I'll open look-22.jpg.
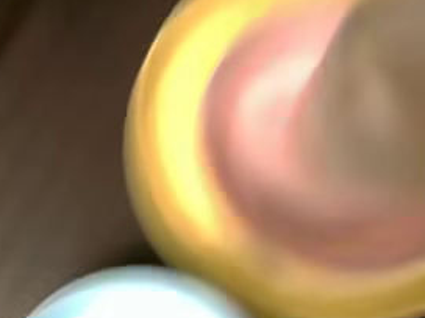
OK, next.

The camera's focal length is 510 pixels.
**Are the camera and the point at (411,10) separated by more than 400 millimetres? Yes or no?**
No

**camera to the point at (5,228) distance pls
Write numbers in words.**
Two hundred fifty-two millimetres

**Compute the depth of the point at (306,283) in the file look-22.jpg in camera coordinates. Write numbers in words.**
Two hundred thirty-five millimetres

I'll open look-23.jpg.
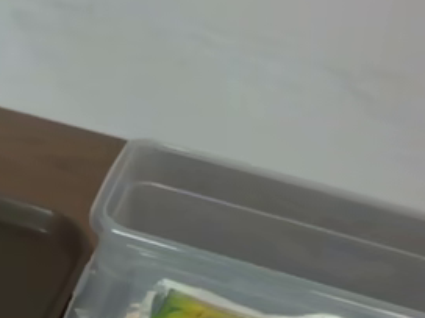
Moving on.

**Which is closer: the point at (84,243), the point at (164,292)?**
The point at (164,292)

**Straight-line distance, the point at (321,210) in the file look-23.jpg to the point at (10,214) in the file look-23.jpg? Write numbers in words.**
Two hundred forty-four millimetres

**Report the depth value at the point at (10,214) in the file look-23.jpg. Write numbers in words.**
Three hundred ninety-nine millimetres

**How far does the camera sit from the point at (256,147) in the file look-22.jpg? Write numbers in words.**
Two hundred fifty-six millimetres

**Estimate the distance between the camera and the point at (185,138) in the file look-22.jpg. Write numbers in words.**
Two hundred fifty-eight millimetres

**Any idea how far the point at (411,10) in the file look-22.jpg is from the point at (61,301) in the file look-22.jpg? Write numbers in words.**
Two hundred twenty-five millimetres

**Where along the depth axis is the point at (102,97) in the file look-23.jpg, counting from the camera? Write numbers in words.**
Six hundred two millimetres

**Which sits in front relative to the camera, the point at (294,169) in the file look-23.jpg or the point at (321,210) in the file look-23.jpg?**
The point at (321,210) in the file look-23.jpg

